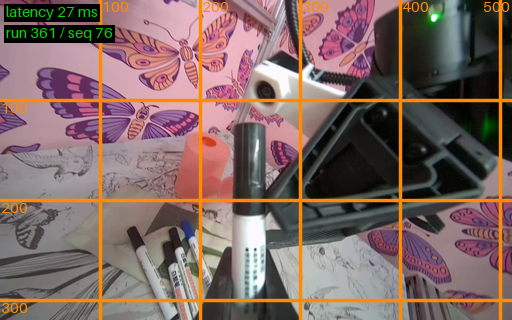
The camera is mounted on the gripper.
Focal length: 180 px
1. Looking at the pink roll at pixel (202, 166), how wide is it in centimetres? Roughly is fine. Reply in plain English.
About 10 cm across.
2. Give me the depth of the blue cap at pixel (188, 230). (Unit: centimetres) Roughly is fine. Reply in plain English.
Approximately 32 cm.
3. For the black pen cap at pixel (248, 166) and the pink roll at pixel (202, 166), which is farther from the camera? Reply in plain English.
Farther: the pink roll
